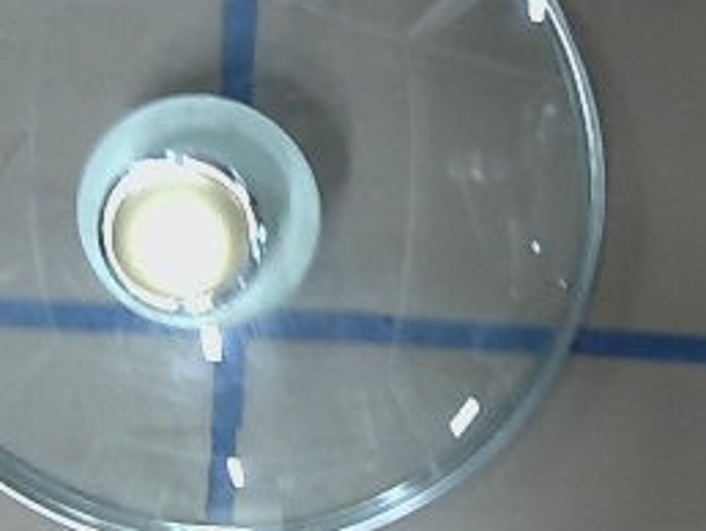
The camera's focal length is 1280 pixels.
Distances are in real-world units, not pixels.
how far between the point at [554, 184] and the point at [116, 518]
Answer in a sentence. As the crow flies, the point at [554, 184] to the point at [116, 518] is 7.1 inches.
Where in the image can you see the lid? [403, 234]
